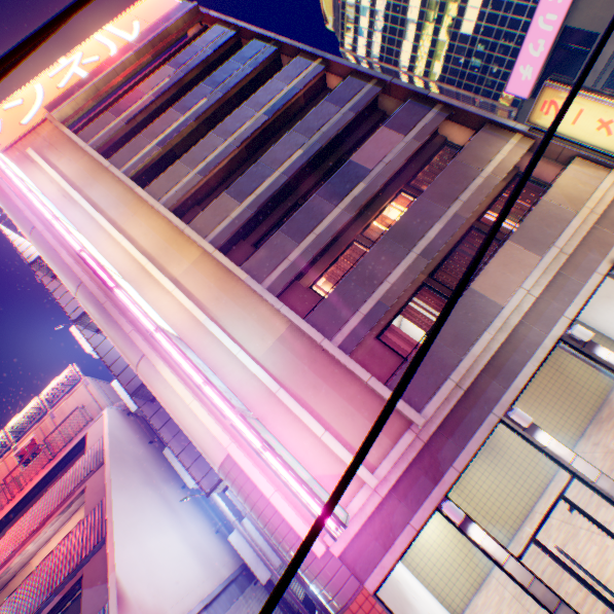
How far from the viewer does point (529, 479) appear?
46.3 ft

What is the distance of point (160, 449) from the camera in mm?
16658

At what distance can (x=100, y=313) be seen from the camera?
39.5 feet

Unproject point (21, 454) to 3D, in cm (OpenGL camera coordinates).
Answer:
(-1530, -787, -1715)

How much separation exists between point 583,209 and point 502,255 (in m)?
2.95

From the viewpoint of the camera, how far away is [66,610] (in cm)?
1029

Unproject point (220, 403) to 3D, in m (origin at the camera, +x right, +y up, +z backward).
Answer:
(-2.15, -2.40, -8.09)

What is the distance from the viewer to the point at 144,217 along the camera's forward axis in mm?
13552

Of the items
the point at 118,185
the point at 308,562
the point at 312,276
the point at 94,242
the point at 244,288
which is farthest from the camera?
the point at 118,185

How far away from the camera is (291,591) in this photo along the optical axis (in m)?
11.5

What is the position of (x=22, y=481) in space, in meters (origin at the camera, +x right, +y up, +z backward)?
(-14.52, -8.90, -16.31)

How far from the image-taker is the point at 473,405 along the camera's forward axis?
884 centimetres

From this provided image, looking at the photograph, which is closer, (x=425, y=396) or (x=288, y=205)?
(x=425, y=396)

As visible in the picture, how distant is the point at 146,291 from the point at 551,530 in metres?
16.7

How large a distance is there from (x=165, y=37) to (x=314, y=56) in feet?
30.2

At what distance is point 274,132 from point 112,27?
551 inches

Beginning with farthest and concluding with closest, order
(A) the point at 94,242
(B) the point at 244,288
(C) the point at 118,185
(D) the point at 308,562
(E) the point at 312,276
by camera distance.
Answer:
(C) the point at 118,185 > (A) the point at 94,242 > (E) the point at 312,276 > (B) the point at 244,288 > (D) the point at 308,562

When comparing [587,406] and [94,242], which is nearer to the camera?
[94,242]

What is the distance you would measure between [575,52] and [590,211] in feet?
43.7

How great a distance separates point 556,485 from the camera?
520 inches

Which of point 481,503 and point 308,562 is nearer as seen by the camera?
point 308,562

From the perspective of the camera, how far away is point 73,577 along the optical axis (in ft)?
32.2

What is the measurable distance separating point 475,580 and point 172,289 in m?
16.3
